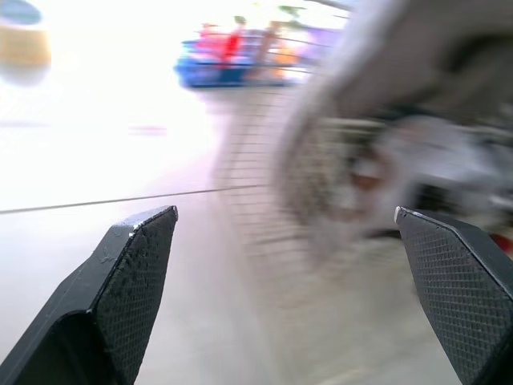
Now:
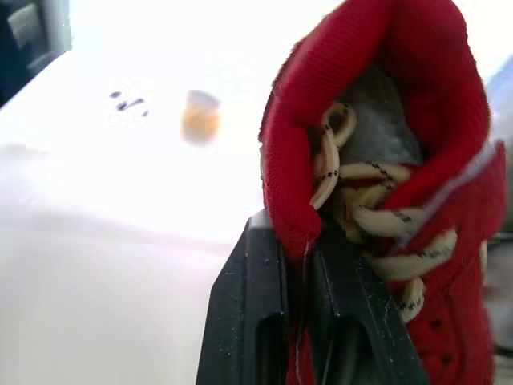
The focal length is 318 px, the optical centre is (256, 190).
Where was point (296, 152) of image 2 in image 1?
moved
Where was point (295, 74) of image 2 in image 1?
moved
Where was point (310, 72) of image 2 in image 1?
moved
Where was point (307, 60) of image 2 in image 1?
moved
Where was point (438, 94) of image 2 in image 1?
moved
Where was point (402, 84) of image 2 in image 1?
moved
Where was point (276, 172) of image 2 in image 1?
moved
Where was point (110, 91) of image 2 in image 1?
out of view
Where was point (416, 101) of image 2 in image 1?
moved
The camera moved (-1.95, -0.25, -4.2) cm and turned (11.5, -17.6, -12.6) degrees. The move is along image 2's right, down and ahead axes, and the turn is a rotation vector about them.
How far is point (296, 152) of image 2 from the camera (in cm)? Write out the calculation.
Same point in image 1: it moved, so can't triangulate
Depth ≈ 7.0 cm
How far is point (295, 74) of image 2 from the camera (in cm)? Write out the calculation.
Same point in image 1: it moved, so can't triangulate
Depth ≈ 6.5 cm
